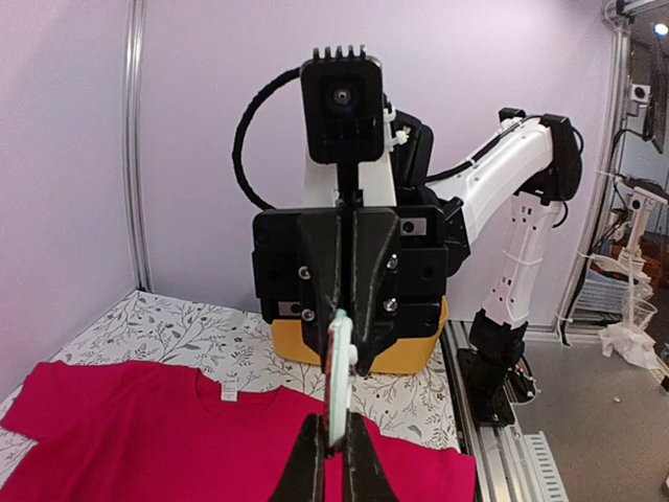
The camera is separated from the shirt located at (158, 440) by 393 mm.
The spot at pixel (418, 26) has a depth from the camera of 568 mm.
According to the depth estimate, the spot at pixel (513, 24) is 534 mm from the camera.
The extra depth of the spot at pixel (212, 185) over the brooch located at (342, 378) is 646 mm.
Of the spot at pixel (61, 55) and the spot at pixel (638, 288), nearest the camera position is the spot at pixel (61, 55).
